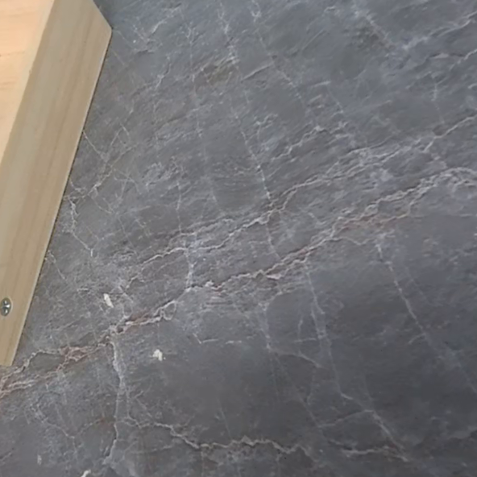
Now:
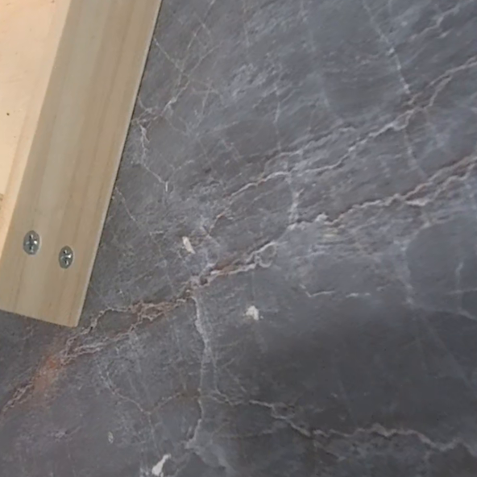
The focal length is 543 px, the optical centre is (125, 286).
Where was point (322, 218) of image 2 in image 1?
[210, 284]
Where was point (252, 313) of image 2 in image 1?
[157, 355]
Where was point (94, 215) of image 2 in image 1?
[30, 273]
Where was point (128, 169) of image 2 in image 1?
[59, 236]
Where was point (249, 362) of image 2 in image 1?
[154, 394]
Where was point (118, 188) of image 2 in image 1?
[50, 251]
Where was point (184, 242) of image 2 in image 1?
[105, 298]
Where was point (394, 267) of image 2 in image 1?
[258, 322]
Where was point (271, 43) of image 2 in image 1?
[175, 150]
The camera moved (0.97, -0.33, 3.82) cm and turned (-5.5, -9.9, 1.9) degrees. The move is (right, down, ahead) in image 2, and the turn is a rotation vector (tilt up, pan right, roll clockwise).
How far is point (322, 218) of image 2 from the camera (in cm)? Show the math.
Match in image 1: (210, 284)
Lens distortion: small, but non-square pixels can throw off triangulation
Depth by eye ≈ 13.9 cm
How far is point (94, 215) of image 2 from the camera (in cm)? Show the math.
Match in image 1: (30, 273)
Lens distortion: small, but non-square pixels can throw off triangulation
Depth by eye ≈ 18.5 cm
